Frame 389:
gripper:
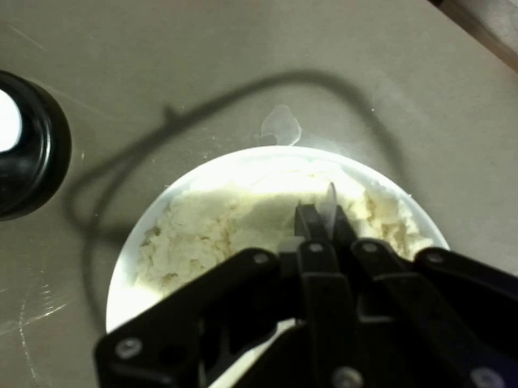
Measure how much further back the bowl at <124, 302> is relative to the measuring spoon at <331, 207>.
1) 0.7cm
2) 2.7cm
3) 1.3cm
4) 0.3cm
2
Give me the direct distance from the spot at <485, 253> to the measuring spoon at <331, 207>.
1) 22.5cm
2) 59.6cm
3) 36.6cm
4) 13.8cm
4
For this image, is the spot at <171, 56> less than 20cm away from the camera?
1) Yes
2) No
2
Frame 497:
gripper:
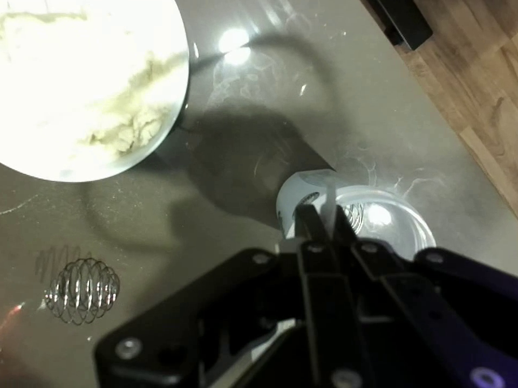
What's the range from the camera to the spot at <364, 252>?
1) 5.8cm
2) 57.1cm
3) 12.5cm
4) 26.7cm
3
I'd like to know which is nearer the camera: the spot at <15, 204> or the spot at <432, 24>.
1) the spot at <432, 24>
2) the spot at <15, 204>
2
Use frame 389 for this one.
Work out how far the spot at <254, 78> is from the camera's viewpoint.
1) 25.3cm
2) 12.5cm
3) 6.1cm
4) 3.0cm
1
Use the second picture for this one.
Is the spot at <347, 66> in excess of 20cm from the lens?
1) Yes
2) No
1
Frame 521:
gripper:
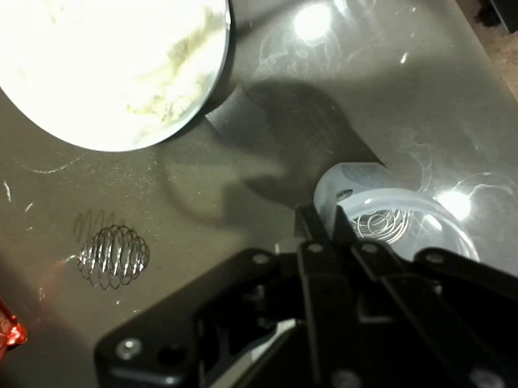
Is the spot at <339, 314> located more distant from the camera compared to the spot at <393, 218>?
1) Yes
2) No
2
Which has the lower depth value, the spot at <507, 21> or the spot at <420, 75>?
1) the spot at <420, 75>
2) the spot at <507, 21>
1
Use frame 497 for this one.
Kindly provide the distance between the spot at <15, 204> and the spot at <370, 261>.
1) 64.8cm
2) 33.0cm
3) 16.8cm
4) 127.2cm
2
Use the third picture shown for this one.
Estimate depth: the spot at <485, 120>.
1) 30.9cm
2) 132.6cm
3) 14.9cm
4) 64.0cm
1
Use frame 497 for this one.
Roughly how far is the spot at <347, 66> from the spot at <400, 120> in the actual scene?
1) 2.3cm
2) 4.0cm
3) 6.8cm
3
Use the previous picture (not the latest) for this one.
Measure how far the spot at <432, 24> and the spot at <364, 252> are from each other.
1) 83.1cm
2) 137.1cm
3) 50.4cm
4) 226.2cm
2
